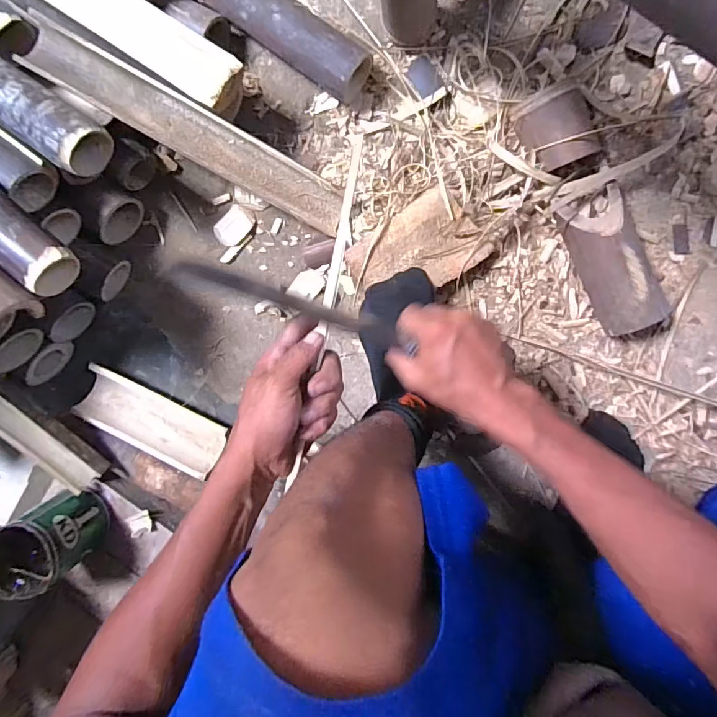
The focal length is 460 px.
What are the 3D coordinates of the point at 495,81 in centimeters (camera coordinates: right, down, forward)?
(17.2, -34.9, 54.2)

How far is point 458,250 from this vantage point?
0.580 meters

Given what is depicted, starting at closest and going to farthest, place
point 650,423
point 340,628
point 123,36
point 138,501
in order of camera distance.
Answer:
point 340,628 < point 123,36 < point 650,423 < point 138,501

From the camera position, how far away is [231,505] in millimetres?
382

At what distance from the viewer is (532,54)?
1.772 feet

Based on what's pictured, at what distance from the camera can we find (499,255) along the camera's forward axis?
607 mm

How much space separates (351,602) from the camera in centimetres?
19.0

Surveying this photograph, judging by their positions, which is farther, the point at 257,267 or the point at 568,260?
the point at 257,267

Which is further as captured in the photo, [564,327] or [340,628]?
[564,327]

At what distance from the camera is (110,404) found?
28.71 inches

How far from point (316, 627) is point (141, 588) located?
0.260 metres

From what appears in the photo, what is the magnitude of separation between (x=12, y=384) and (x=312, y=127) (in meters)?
0.543

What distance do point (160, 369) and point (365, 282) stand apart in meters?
0.362

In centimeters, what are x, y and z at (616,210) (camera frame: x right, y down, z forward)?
(30.6, -17.8, 53.0)

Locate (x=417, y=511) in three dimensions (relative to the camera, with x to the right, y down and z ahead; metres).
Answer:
(0.038, 0.096, 0.306)

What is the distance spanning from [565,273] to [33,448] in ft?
2.509

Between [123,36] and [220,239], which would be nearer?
[123,36]

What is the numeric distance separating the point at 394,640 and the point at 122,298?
664mm

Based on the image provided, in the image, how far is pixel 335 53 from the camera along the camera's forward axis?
52.1 centimetres

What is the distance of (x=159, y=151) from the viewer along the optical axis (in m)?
0.623

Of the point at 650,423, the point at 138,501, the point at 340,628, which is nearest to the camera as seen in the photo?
the point at 340,628

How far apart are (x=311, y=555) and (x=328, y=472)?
0.279 feet

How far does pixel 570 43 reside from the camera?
529mm
